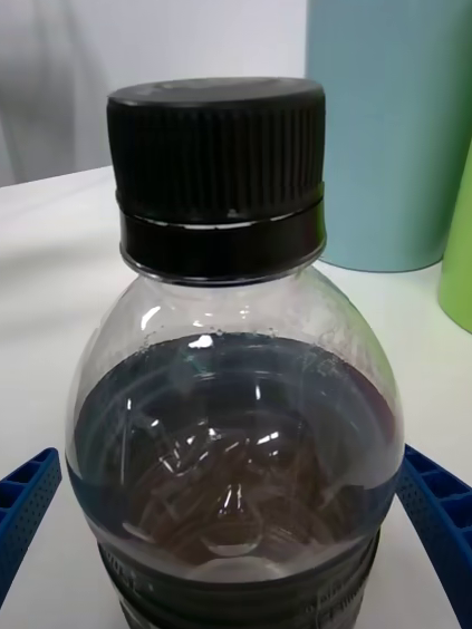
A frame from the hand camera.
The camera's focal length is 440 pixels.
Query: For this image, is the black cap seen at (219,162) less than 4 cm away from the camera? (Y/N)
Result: N
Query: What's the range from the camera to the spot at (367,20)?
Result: 31.2 cm
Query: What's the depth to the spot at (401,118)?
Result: 33.6 cm
